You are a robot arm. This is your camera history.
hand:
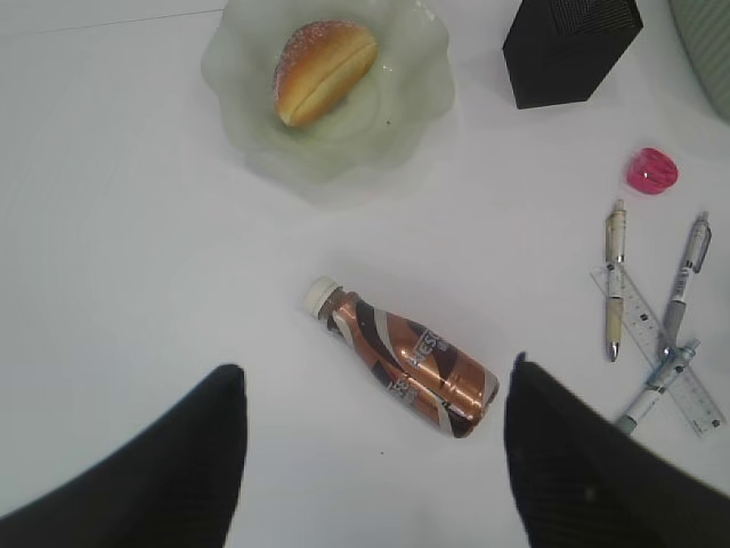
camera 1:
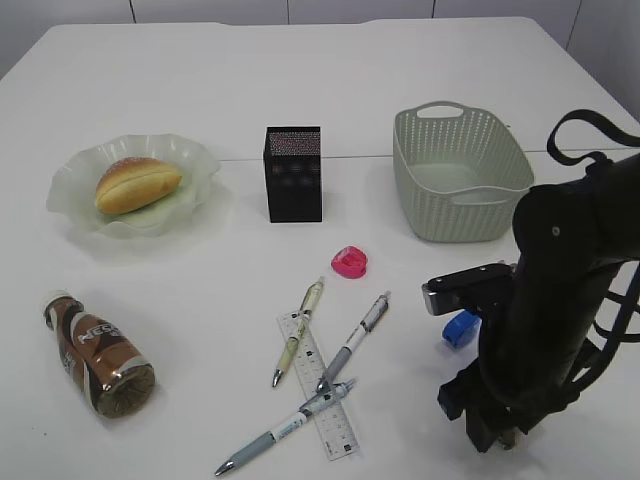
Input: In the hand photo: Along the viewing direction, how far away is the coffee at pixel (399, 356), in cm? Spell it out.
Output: Forty-two centimetres
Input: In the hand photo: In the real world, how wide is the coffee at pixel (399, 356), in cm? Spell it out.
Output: Five centimetres
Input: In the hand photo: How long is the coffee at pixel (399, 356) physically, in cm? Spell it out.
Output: Sixteen centimetres
